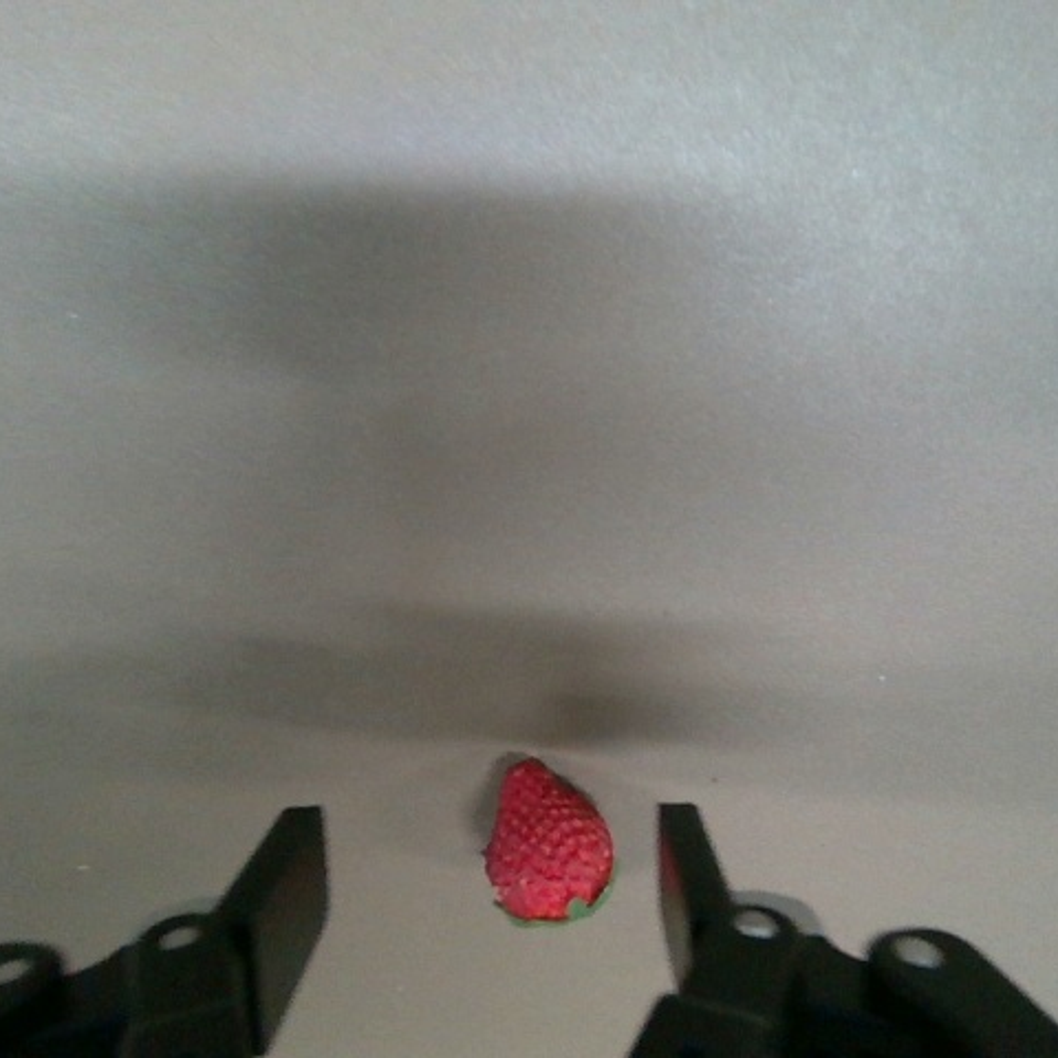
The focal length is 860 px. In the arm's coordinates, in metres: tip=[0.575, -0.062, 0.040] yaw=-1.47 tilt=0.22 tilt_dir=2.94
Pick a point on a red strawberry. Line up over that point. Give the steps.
Red strawberry: pixel (549, 854)
Spot straight below the gripper: (513, 716)
Error right in the picture ≈ 0.010 m
Error up in the picture ≈ -0.023 m
Picture right, in the arm's axes = (cos(yaw), sin(yaw)) = (cos(-1.47), sin(-1.47)) = (0.101, -0.995)
Picture up, in the arm's axes = (-sin(yaw), cos(yaw)) = (0.995, 0.101)
Move = error right × picture right + error up × picture up = 0.010 × (0.101, -0.995) + (-0.023) × (0.995, 0.101) = (-0.022, -0.012) m
Goal = tip + move = (0.575, -0.062) + (-0.022, -0.012) = (0.553, -0.074) m
Length of the move = √((-0.022)² + (-0.012)²) = 0.025 m
Lined up before the move (within 0.02 m)? 0.025 ≥ 0.02, so no
